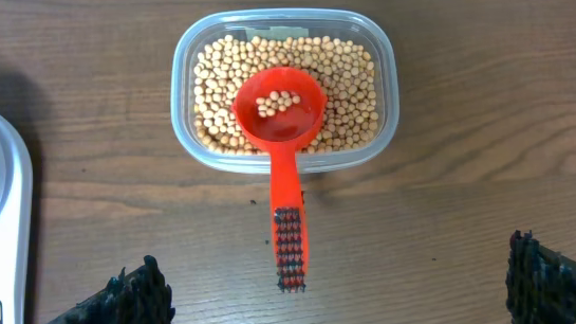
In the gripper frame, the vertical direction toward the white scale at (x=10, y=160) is down.
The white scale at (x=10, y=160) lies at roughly 10.5 inches from the camera.
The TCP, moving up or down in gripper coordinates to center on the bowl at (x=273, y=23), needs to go 2.2 inches up.
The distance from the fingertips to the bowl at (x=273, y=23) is 8.5 inches.
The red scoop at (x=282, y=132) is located 6.9 inches from the end effector's fingertips.
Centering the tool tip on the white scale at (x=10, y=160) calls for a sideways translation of 9.7 inches to the left.
